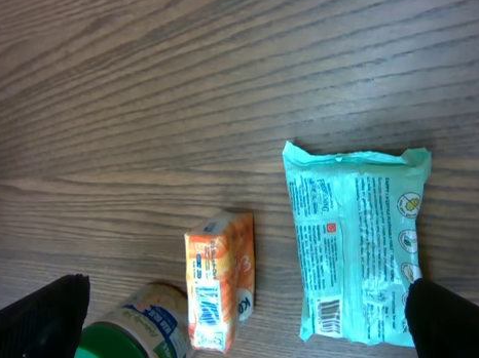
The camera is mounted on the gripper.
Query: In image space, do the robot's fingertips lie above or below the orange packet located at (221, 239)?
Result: below
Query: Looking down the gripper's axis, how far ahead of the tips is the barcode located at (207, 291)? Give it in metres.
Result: 0.073 m
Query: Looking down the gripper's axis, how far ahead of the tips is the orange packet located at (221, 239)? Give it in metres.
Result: 0.082 m
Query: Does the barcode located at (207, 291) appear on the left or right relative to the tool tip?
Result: left
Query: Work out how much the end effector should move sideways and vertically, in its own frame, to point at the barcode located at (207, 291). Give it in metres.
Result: left by 0.024 m, down by 0.071 m
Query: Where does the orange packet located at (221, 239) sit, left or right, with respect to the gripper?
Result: left
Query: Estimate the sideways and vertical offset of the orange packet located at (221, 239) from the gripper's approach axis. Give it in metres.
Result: left by 0.016 m, down by 0.041 m
